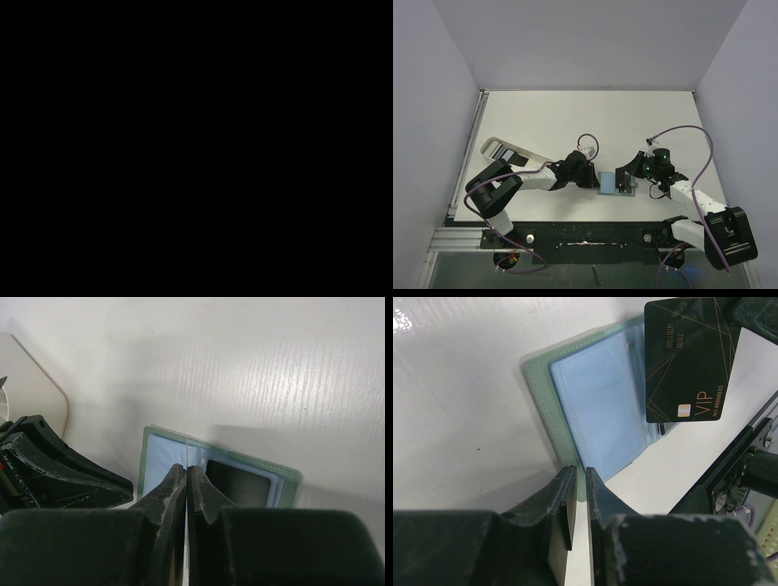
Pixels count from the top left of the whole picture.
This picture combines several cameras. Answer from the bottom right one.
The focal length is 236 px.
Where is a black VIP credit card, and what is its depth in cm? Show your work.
Pixel: (688, 357)
Edge pixels: (645, 359), (733, 359)
Apparent size = 733 - 645 = 88 px
True size ≈ 5.3 cm
Depth = focal length · true size / apparent size = 236 · 5.3 / 88 = 14.2 cm
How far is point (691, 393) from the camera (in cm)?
16.1
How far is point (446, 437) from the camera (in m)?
0.113
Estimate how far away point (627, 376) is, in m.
0.161
